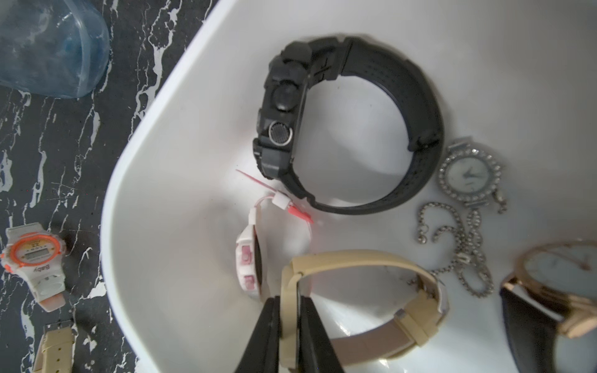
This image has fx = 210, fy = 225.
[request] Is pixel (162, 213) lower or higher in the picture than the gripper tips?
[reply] In the picture, pixel (162, 213) appears higher than the gripper tips.
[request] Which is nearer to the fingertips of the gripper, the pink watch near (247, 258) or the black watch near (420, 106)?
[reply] Of the black watch near (420, 106) and the pink watch near (247, 258), the fingertips are closer to the pink watch.
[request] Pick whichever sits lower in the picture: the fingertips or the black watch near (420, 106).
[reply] The fingertips are lower in the picture.
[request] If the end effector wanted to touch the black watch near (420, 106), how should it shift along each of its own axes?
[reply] In the end effector's own frame, reaching the black watch near (420, 106) takes a move of 6.1 cm right, 7.6 cm up and 4.4 cm forward.
